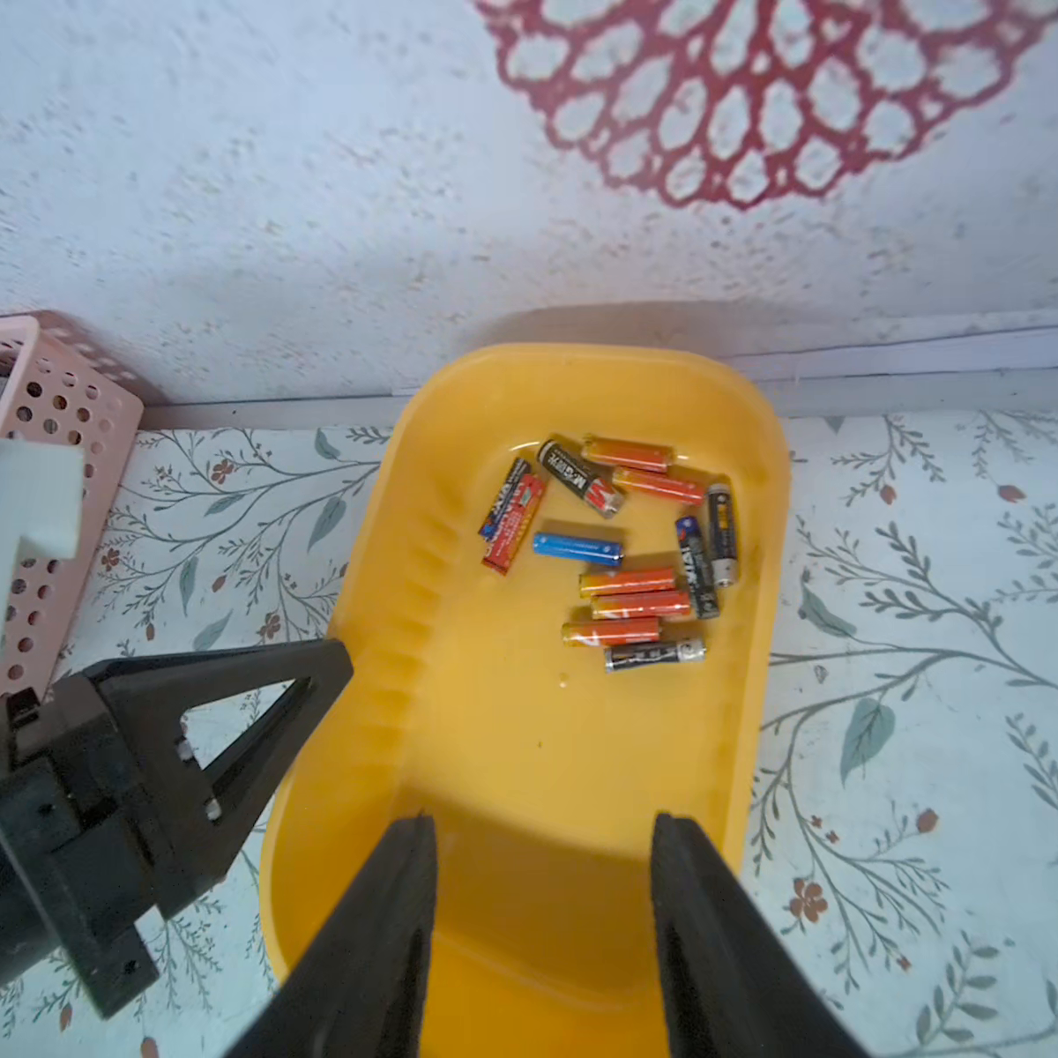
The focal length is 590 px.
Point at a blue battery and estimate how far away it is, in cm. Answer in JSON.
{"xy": [551, 545], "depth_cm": 28.6}
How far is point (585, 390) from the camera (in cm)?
27.2
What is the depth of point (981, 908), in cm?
20.4
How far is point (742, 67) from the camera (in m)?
0.185
